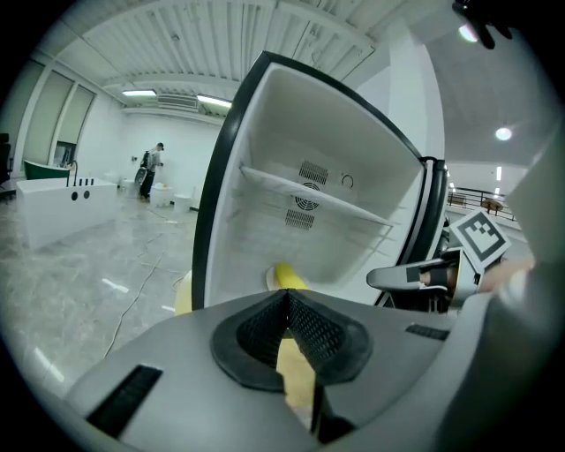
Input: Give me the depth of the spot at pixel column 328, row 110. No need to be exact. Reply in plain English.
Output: Somewhere near 0.19 metres.
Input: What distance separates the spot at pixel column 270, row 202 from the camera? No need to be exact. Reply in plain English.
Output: 0.37 metres.
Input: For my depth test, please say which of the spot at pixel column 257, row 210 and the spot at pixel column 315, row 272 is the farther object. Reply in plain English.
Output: The more distant is the spot at pixel column 315, row 272.
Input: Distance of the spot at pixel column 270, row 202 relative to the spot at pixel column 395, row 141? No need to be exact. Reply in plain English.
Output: 0.33 metres
